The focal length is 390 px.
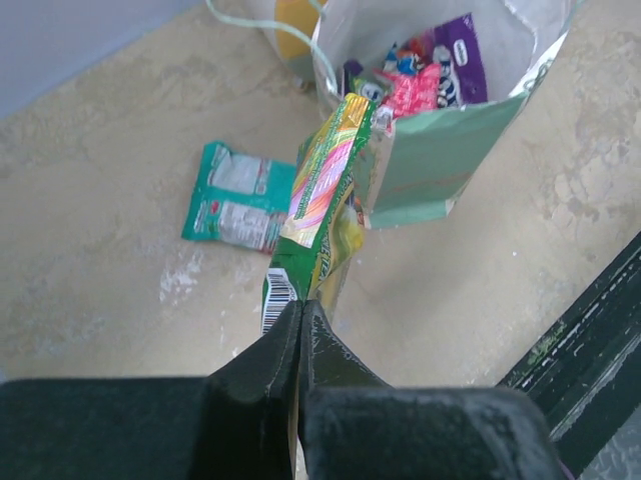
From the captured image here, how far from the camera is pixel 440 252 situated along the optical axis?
1.702 ft

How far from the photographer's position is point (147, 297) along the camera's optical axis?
48.2 centimetres

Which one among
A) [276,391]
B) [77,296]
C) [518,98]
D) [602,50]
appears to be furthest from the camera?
[602,50]

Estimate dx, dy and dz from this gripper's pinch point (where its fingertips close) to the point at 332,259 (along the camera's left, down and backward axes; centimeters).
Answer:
(-1.1, -1.8, -1.5)

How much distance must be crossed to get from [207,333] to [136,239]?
0.155 meters

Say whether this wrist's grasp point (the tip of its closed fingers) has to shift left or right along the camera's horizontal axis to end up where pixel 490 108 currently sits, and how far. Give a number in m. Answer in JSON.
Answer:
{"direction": "right", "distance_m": 0.133}

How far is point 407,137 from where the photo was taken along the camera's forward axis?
0.991 feet

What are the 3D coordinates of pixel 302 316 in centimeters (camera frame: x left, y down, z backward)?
(0.7, 2.3, -12.4)

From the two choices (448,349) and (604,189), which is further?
(604,189)

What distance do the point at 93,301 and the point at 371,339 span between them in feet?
1.137

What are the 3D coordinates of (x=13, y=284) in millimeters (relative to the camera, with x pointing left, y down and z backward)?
(388, 51, -478)

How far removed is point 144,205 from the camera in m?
0.514

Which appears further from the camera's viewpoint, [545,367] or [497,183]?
[497,183]

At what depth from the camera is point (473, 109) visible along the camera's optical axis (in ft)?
0.954

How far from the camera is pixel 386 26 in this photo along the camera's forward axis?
1.397 ft

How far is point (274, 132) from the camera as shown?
554 millimetres

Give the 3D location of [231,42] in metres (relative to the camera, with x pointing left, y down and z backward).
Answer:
(0.144, -0.308, -0.593)

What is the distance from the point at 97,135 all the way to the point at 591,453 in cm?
75.0

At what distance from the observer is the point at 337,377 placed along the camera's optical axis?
0.254 ft

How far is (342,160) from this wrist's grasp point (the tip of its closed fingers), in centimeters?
6.0

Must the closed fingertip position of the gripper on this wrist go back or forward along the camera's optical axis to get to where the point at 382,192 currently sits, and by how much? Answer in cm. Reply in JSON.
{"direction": "forward", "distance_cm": 27.1}

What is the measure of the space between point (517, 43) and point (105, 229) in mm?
523

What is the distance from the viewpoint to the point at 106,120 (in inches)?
21.48

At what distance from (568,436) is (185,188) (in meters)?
0.569

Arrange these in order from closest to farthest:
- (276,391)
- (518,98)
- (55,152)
1. (276,391)
2. (518,98)
3. (55,152)

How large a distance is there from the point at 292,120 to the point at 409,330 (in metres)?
0.332

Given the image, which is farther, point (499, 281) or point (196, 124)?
point (196, 124)
